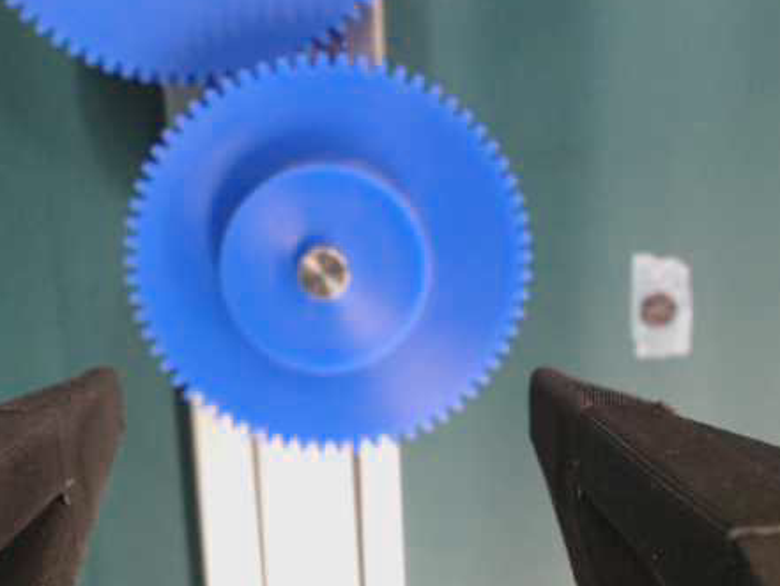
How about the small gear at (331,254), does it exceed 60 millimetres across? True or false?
true
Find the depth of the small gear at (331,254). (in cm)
26.4
